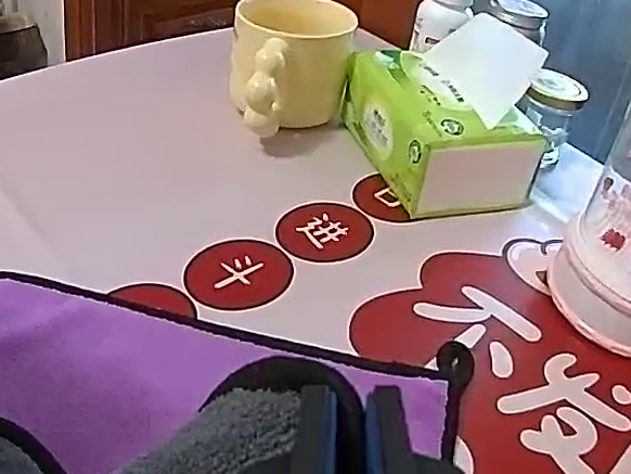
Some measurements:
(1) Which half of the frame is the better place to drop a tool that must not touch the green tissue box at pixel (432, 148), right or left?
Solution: left
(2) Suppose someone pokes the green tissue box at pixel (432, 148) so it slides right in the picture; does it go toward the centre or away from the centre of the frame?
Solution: away from the centre
